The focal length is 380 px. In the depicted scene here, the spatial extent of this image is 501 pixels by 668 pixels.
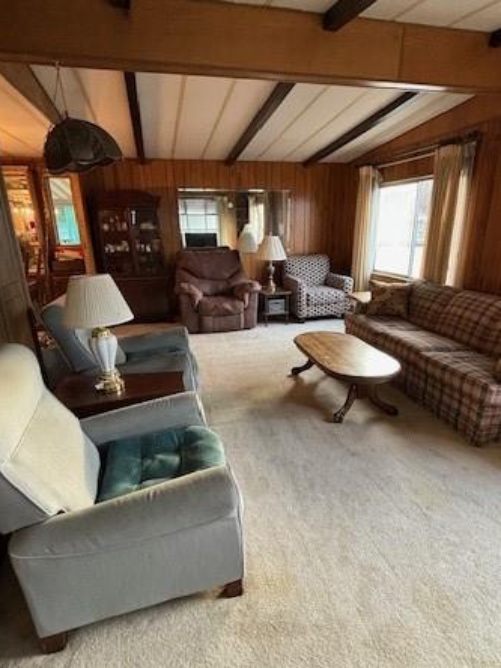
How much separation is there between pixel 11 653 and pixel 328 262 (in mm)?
5888

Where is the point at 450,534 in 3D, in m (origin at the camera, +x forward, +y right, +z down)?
(1.68, 0.93, 0.94)

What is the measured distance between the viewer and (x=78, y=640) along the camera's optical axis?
1288 millimetres

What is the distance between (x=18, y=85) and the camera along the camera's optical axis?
9.01 feet

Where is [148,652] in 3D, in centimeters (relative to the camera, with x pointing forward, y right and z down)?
(123, -35, 109)

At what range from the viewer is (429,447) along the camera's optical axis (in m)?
2.38

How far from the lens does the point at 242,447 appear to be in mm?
2442

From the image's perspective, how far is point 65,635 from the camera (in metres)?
1.26

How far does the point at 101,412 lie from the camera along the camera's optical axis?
6.44 ft

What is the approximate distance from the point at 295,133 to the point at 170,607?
473 centimetres

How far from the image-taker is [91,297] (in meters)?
1.92

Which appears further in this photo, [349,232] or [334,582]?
[349,232]

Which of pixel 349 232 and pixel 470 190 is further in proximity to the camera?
pixel 349 232

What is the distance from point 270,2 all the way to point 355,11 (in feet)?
1.51

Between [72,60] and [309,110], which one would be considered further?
[309,110]

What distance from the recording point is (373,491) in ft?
6.56

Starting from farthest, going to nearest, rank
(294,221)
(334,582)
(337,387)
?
(294,221) → (337,387) → (334,582)

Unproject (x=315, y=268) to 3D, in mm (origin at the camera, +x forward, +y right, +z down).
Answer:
(6071, 1027, -992)

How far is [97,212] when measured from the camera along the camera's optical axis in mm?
5351

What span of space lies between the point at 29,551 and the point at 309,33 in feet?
9.18

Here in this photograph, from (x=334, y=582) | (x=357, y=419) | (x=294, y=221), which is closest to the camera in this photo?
(x=334, y=582)

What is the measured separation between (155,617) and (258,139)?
4837 mm

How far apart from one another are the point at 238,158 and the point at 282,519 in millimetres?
5103
